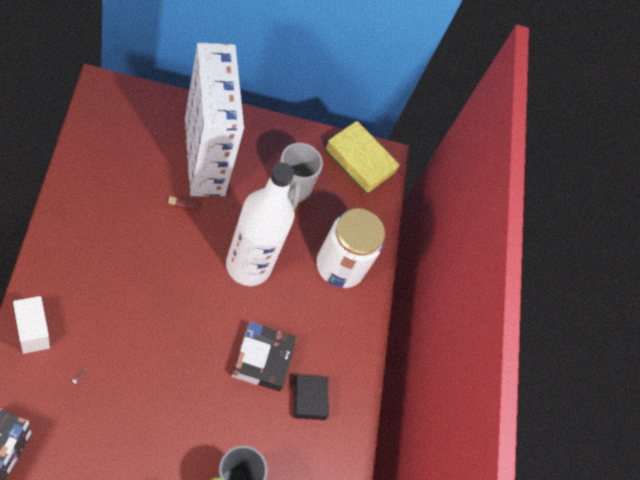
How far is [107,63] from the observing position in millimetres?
1837

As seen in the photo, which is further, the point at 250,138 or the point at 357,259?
the point at 250,138

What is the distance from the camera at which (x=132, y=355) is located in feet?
4.439

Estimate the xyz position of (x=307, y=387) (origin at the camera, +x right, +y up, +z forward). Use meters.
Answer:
(-0.019, -0.228, 1.367)

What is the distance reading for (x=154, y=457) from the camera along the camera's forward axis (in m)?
1.293

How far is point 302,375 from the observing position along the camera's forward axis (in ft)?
4.508

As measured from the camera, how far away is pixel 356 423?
4.546 feet

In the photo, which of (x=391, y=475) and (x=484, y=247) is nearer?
(x=484, y=247)

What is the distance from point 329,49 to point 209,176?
1.373 ft

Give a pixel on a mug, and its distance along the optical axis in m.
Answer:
(302, 167), 1.553 m

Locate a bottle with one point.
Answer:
(262, 229)

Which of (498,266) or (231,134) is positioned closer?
(498,266)

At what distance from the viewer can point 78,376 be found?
4.316 feet

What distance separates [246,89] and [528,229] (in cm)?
126.9

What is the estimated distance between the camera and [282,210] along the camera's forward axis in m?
1.267

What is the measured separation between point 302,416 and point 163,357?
0.762ft

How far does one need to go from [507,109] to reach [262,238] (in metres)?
0.408

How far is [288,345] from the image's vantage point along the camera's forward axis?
138.7cm

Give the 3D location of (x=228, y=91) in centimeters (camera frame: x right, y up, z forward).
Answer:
(-14.0, 22.7, 135.1)
